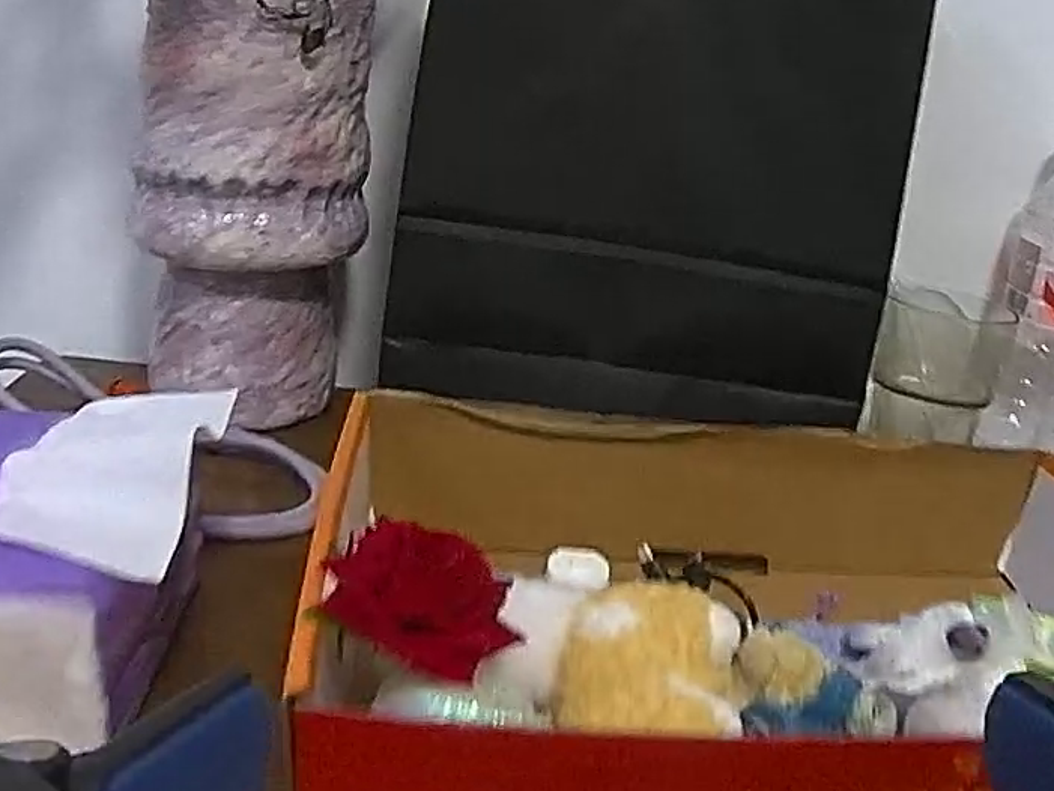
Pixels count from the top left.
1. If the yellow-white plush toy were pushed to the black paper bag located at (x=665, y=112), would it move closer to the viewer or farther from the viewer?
farther
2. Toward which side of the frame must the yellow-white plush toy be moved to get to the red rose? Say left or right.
left
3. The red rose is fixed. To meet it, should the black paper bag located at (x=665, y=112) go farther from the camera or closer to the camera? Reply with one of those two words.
closer
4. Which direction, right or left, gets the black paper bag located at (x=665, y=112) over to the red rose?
left
